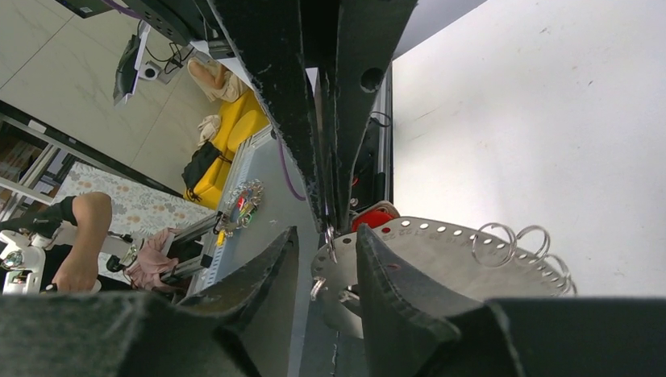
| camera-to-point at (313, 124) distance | 0.125 m |
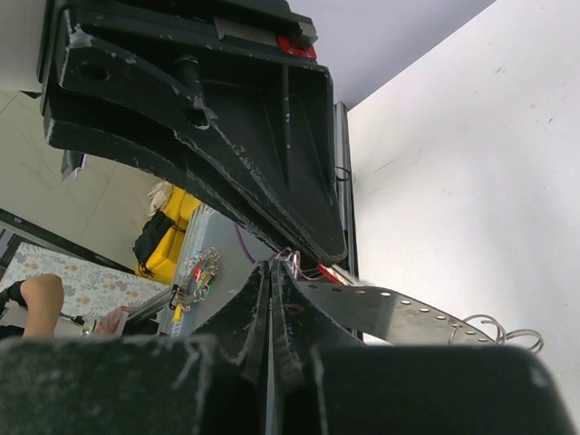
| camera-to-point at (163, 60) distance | 0.132 m |
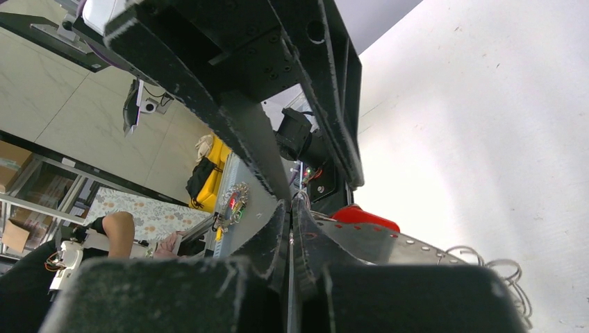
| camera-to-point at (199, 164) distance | 2.737 m |
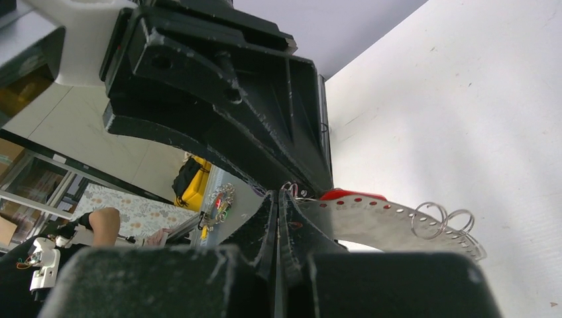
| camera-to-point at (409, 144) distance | 0.466 m |
